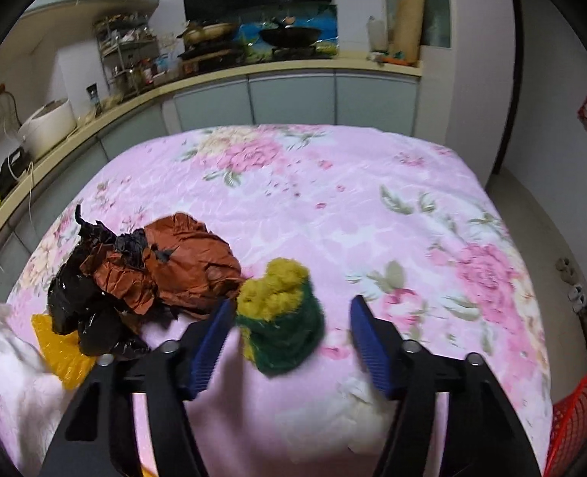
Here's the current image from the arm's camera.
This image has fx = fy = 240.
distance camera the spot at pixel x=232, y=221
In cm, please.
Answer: 21 centimeters
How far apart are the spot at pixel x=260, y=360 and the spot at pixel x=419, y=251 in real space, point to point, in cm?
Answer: 14 centimeters
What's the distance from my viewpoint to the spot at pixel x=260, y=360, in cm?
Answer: 10 centimeters
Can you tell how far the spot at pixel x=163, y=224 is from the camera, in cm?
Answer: 15 centimeters
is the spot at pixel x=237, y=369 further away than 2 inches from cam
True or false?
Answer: True
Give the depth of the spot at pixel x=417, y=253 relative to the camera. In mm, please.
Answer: 163 millimeters
